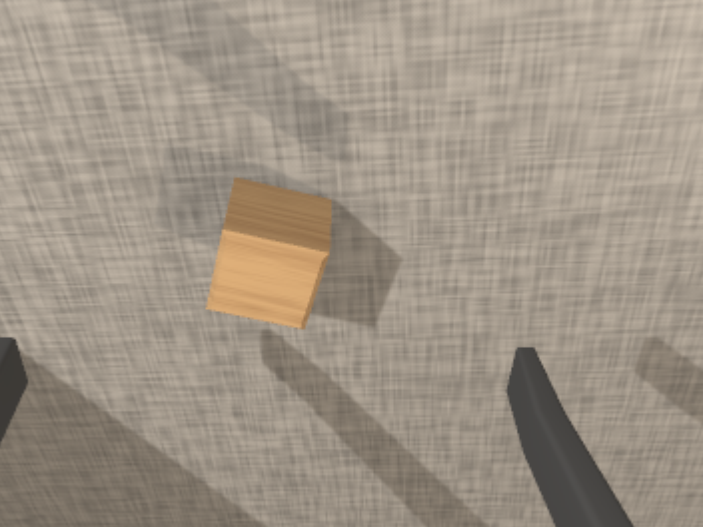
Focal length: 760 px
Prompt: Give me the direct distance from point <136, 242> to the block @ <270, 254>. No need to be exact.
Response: roughly 53 mm

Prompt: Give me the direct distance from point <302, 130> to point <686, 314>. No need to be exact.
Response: ~129 mm

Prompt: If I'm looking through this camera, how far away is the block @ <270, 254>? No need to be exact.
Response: It's 185 mm away.

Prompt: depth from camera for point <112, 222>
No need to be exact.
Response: That's 212 mm.

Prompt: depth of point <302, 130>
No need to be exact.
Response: 194 mm or so.

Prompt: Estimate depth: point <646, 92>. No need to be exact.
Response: Looks like 188 mm.

